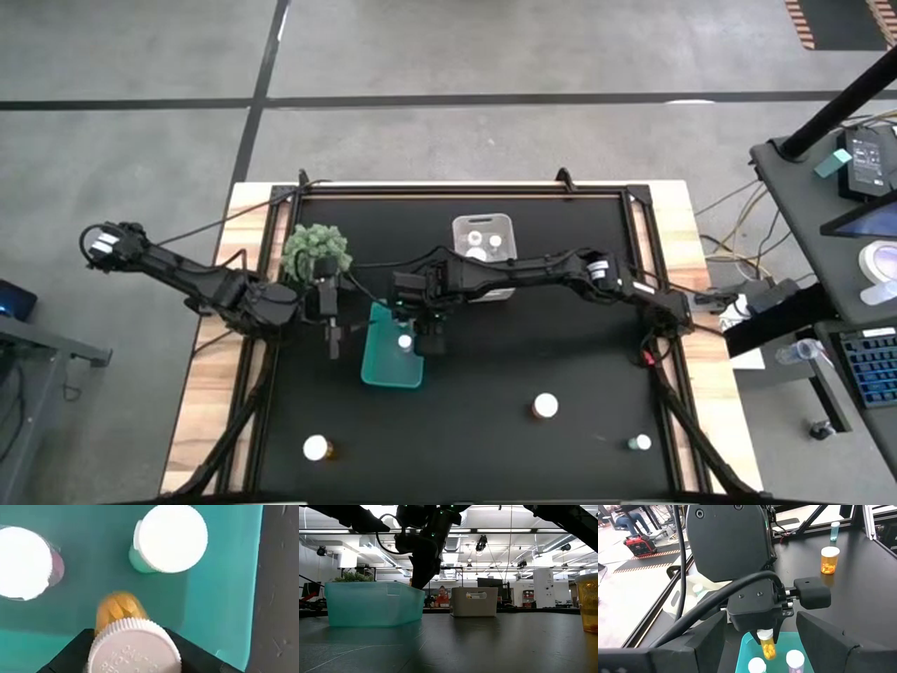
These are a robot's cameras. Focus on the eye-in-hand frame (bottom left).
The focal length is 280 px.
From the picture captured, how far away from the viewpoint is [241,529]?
0.11 metres

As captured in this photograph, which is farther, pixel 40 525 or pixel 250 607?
pixel 40 525

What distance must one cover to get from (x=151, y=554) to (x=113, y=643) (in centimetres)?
4.1

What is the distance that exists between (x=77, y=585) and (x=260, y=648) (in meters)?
0.11

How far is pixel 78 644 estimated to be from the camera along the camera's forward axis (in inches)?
3.35

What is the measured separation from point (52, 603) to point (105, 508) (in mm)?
61

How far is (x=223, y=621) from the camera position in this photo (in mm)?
118

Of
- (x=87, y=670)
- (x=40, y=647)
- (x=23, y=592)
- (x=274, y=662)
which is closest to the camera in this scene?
(x=87, y=670)

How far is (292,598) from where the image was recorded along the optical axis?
181mm

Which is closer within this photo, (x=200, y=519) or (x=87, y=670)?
(x=87, y=670)

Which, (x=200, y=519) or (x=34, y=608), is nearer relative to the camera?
(x=200, y=519)

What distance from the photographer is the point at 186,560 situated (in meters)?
0.10

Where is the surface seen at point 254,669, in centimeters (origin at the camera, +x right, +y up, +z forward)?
(6.0, -4.7, 17.6)

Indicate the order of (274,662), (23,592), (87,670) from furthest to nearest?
(274,662), (23,592), (87,670)

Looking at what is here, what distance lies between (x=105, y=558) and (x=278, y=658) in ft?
0.39

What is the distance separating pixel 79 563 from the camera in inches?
6.16

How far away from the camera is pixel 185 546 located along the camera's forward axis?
10.3 cm

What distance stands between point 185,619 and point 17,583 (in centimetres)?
9.5

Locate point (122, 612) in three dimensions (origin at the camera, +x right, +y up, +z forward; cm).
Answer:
(-0.9, -0.8, 9.5)

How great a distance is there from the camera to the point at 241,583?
0.11 metres

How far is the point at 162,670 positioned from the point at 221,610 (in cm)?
5.3

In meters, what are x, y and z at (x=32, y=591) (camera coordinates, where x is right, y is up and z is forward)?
(-0.041, -0.001, 0.094)

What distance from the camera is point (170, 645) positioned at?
7.5 centimetres
